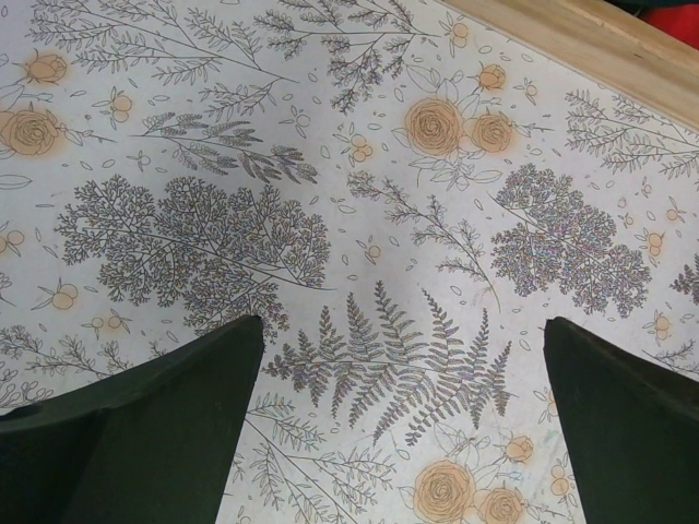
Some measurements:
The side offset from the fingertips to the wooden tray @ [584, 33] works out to 11.1 cm to the right.
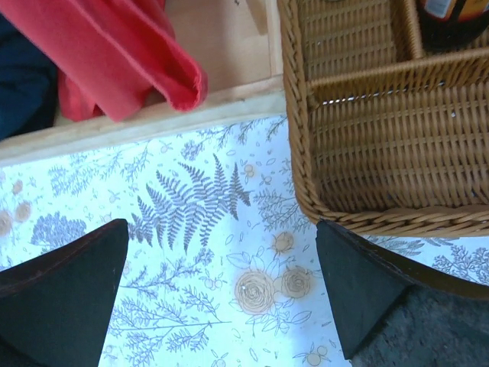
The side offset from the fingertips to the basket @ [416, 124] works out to 17.4 cm to the right.
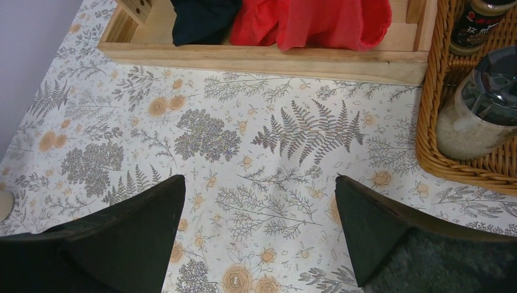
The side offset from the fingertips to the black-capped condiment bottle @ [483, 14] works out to 23.1 cm to the right.
